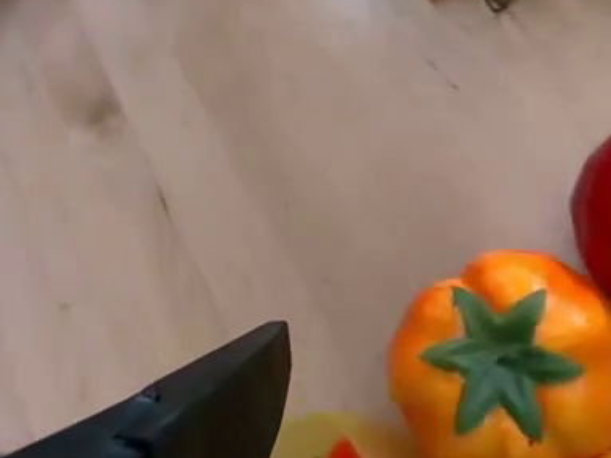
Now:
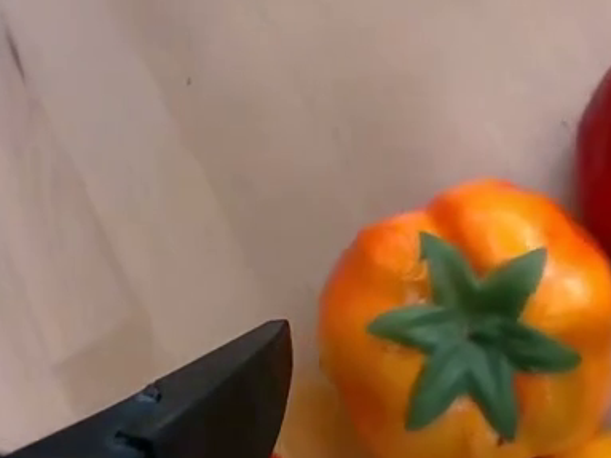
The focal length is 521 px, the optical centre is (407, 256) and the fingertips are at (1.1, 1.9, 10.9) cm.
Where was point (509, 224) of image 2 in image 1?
[519, 275]
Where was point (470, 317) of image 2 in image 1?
[496, 346]
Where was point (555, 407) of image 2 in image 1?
[571, 411]
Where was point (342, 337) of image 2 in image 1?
[402, 370]
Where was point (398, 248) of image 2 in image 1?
[438, 300]
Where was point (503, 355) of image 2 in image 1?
[524, 372]
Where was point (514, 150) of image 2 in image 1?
[534, 229]
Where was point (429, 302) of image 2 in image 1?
[463, 336]
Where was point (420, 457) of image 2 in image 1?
out of view
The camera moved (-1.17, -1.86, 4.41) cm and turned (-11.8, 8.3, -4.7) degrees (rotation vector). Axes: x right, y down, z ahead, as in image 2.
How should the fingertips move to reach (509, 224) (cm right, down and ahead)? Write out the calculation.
Same point in image 1: (519, 275)
Lens distortion: small
Without the rotation = (519, 275) rotated by (11.8, -8.3, 4.7) degrees = (445, 174)
Parallax in x = 445 − 509 = -64 px
Pixels from centre = 445 − 407 = 38 px
Depth = (focal length × move right − pixels from centre × move ahead) ÷ parallax = (521 × (-1.17) − 38 × 4.41) ÷ (-64) = (-609.57 − 167.58) ÷ (-64) = -777.15 ÷ (-64) = 12.1 cm
Right of the camera = (x − centre x) × depth ÷ focal length = (509 − 407) × 12.1 ÷ 521 = 2.4 cm
Down from the camera = (y − centre y) × depth ÷ focal length = (224 − 256) × 12.1 ÷ 521 = -0.7 cm
Offset = (right, down, depth) − fingertips = (2.4, -0.7, 12.1) − (1.1, 1.9, 10.9) = (1.3, -2.6, 1.2) cm
Between the fingers? no
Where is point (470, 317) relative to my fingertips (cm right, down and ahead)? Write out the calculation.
Same point in image 1: (496, 346)
Lens distortion: small
Without the rotation = (496, 346) rotated by (11.8, -8.3, 4.7) degrees = (416, 241)
Parallax in y = 241 − 317 = -76 px
Pixels from centre = 241 − 256 = -15 px
Depth = (focal length × move down − pixels from centre × move ahead) ÷ parallax = (521 × (-1.86) − (-15) × 4.41) ÷ (-76) = (-969.06 − (-66.15)) ÷ (-76) = -902.91 ÷ (-76) = 11.9 cm
Right of the camera = (x − centre x) × depth ÷ focal length = (470 − 407) × 11.9 ÷ 521 = 1.4 cm
Down from the camera = (y − centre y) × depth ÷ focal length = (317 − 256) × 11.9 ÷ 521 = 1.4 cm
Offset = (right, down, depth) − fingertips = (1.4, 1.4, 11.9) − (1.1, 1.9, 10.9) = (0.3, -0.5, 1.0) cm
Between the fingers? maybe
